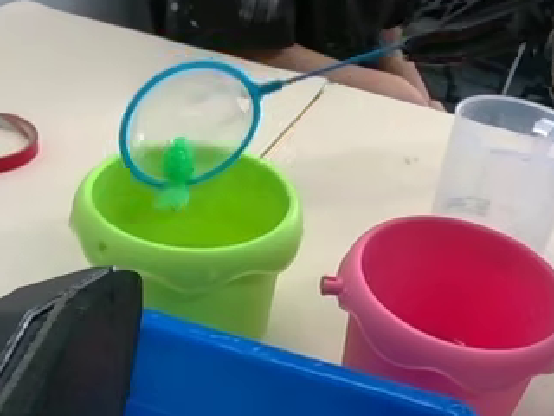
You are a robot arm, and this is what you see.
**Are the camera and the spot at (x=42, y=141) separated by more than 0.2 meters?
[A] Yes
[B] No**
A

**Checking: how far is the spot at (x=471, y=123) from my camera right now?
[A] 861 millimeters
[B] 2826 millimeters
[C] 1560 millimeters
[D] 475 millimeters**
D

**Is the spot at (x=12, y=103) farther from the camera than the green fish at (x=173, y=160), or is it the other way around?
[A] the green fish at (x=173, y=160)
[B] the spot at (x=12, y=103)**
B

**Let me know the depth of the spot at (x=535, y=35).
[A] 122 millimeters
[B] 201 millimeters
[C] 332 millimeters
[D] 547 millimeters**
C

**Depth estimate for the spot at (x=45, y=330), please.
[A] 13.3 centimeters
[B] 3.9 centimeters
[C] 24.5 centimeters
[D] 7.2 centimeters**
D

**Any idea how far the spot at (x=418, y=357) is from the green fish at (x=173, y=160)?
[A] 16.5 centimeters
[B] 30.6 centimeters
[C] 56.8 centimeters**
A

